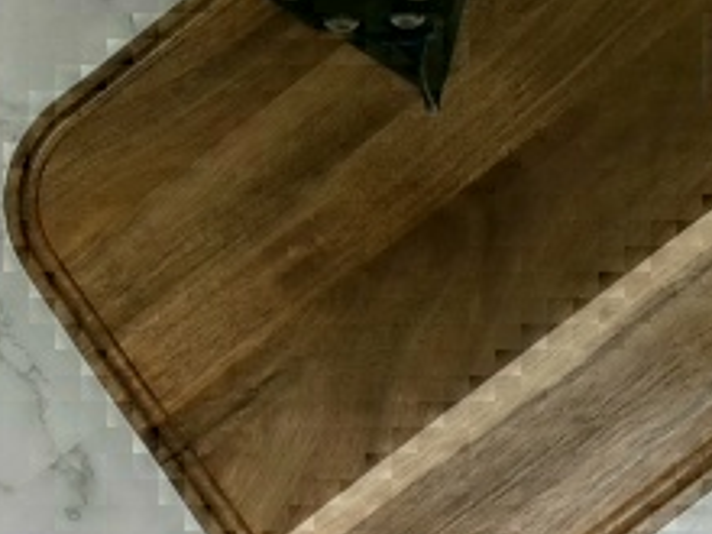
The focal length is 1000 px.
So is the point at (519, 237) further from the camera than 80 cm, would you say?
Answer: No
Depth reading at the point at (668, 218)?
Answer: That's 42.0 cm.
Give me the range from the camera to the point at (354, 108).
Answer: Its depth is about 44.8 cm.
